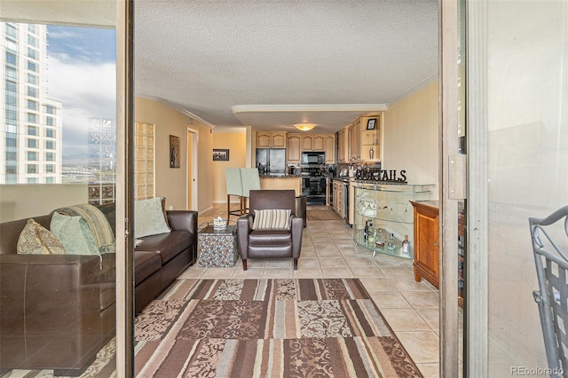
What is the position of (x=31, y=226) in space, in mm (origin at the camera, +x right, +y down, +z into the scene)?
(-1347, 201, 1578)

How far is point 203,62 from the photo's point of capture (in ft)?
11.5

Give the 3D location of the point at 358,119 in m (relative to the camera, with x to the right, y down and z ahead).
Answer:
(1.66, -1.56, 6.62)

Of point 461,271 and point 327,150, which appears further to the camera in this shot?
point 327,150

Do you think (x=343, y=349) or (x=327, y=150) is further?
(x=327, y=150)

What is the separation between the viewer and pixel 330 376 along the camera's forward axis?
1729 millimetres

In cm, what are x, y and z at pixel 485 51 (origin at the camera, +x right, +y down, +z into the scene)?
(70, -48, 103)

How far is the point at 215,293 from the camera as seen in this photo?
2.96m

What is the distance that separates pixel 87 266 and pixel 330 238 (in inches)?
170

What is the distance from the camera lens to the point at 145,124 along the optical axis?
16.9ft

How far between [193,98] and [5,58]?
4024 mm

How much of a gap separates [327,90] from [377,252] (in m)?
2.59

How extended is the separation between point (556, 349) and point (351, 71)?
3.46m

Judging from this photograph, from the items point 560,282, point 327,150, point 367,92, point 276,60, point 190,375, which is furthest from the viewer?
point 327,150

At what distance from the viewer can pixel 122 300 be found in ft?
3.79

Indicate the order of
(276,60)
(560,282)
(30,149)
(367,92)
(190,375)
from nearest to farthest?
(560,282), (30,149), (190,375), (276,60), (367,92)

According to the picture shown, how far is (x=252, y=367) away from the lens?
71.7 inches

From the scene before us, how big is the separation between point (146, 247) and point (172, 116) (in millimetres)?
3713

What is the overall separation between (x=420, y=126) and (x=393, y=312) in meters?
2.89

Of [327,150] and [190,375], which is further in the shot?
[327,150]

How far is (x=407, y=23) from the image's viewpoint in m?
2.53

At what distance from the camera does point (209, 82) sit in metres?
4.28

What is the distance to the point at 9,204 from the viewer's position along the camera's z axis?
1445 mm
